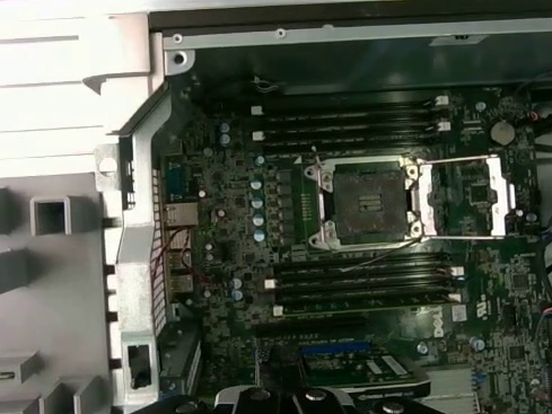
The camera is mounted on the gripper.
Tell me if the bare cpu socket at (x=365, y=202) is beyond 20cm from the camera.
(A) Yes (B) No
A
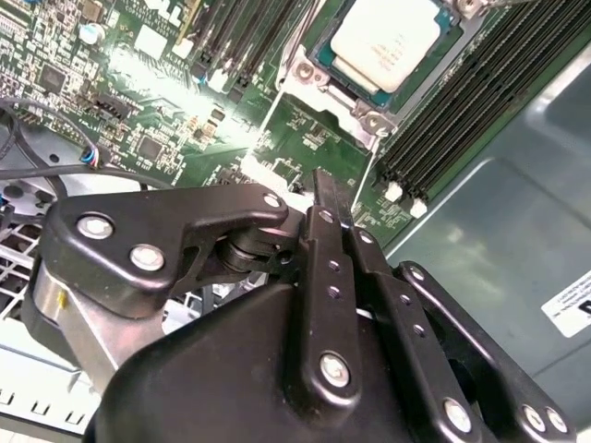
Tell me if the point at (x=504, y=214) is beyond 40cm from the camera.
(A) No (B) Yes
A
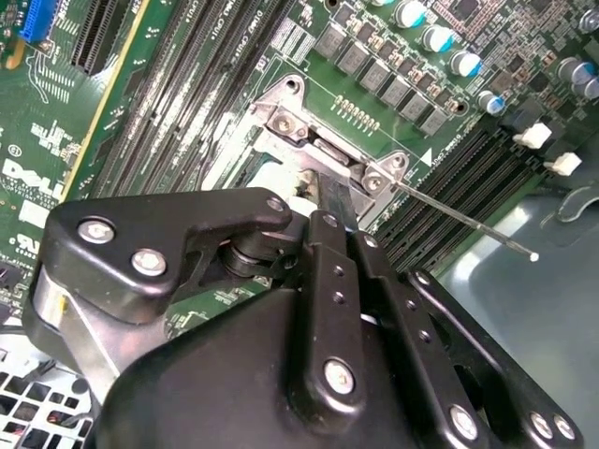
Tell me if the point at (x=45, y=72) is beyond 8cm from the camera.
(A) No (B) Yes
B
